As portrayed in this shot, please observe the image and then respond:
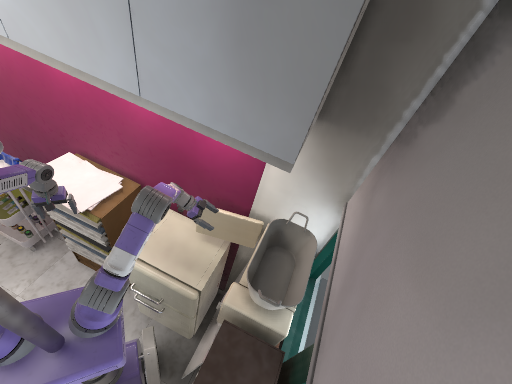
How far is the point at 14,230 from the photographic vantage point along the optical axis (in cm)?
200.6

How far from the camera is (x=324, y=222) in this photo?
116.4 cm

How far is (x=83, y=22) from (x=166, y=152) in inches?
26.05

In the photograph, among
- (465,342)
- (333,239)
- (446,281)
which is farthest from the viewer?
(333,239)

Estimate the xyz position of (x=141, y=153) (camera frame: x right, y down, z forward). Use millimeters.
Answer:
(-617, -207, 1358)

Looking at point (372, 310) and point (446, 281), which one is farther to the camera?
point (372, 310)

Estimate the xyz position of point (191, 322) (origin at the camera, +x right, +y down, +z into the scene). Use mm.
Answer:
(-388, 784, 1515)

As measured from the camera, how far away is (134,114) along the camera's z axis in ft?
3.912

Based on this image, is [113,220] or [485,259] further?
[113,220]

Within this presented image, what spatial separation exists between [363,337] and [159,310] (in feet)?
4.541

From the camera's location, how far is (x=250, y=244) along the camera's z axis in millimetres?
1406

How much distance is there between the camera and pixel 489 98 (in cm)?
41.2

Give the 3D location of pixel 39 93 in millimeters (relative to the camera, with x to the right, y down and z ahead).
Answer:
(-1177, -536, 1371)

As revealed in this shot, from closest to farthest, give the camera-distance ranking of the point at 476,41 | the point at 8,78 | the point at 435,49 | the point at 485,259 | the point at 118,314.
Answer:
1. the point at 485,259
2. the point at 476,41
3. the point at 435,49
4. the point at 118,314
5. the point at 8,78

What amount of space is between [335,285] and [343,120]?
52.3 cm

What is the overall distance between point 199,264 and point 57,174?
37.47 inches

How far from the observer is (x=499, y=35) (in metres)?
0.470

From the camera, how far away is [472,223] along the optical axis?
0.326m

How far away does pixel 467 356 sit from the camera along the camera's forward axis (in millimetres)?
254

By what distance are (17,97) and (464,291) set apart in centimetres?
212.6

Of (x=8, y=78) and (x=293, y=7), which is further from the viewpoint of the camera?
(x=8, y=78)

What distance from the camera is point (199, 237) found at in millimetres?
1479

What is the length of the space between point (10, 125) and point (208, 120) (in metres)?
1.857
